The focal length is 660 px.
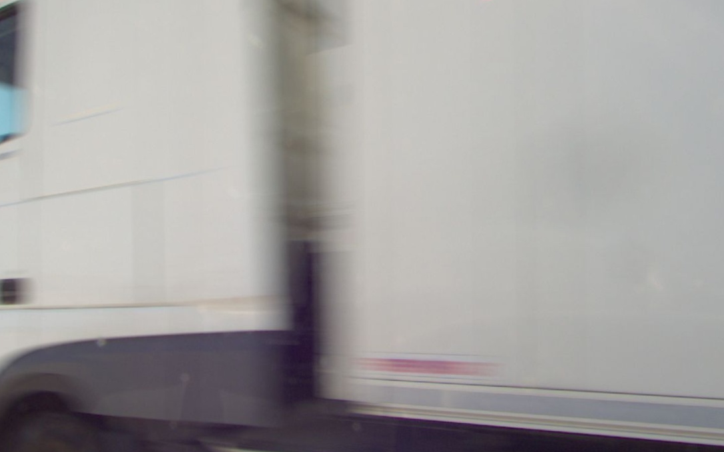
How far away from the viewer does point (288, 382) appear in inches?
87.0

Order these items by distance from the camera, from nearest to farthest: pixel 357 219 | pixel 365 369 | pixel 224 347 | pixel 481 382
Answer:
pixel 481 382 < pixel 365 369 < pixel 357 219 < pixel 224 347

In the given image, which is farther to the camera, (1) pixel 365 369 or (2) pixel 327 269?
(2) pixel 327 269

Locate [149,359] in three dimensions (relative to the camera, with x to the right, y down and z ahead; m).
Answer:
(-0.86, 0.52, 2.54)

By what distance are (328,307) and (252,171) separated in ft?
1.89

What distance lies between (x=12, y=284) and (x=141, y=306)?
0.81m

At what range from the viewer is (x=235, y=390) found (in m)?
2.28

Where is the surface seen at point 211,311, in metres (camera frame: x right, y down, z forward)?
(-0.58, 0.31, 2.44)

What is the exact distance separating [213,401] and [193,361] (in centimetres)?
17

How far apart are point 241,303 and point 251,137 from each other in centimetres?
59

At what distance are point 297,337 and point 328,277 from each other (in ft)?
0.75

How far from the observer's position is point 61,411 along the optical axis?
109 inches

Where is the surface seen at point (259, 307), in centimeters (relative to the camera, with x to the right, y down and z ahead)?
(-37, 28, 234)

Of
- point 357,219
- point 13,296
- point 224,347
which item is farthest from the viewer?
point 13,296

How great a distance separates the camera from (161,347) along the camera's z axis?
2521 millimetres

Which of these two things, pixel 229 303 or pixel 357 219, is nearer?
pixel 357 219

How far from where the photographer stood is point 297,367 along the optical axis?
221 cm

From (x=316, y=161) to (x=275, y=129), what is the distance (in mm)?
226

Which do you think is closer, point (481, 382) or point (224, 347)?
point (481, 382)

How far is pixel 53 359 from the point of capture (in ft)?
9.26

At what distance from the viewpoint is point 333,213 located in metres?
2.26

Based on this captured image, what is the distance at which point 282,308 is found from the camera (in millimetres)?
2301

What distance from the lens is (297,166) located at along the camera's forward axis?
2.35 meters
